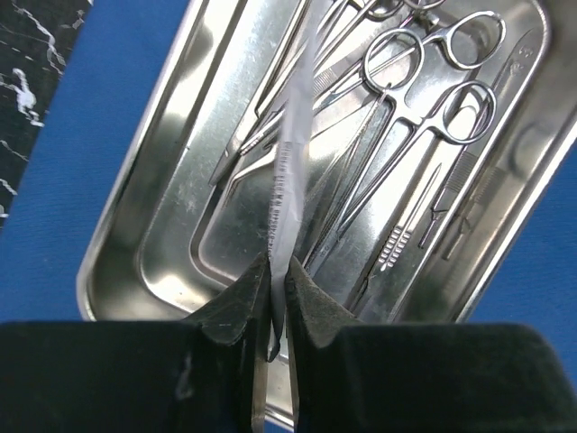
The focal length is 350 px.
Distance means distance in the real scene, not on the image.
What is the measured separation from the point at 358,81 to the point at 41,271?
0.660ft

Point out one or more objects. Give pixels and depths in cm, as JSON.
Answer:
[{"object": "clamps", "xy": [398, 157], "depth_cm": 18.2}, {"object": "gripped packet", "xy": [293, 153], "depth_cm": 12.8}]

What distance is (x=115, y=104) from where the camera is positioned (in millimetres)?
182

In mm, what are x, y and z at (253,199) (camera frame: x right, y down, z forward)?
(-15, -10, 188)

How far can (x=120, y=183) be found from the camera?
0.15 m

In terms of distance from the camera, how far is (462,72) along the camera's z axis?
175 millimetres

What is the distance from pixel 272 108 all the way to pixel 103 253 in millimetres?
106

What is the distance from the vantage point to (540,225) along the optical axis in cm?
18.4

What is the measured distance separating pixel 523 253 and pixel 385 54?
12.7cm

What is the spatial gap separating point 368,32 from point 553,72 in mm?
93

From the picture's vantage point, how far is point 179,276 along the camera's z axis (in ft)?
0.64

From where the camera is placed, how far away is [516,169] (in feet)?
0.59

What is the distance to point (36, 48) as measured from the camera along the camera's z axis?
18.4 centimetres

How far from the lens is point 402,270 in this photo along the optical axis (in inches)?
7.52

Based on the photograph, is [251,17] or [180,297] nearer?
[251,17]

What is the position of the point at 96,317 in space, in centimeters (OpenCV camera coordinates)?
(-8.2, 4.4, 15.6)

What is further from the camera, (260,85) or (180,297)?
(180,297)
